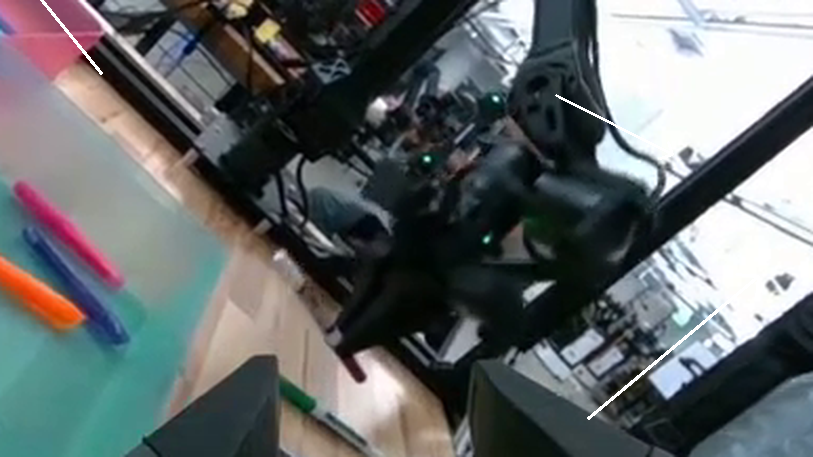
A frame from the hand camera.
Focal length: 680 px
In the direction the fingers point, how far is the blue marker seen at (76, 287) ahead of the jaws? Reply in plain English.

Approx. 27.2 cm.

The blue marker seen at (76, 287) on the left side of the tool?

Yes

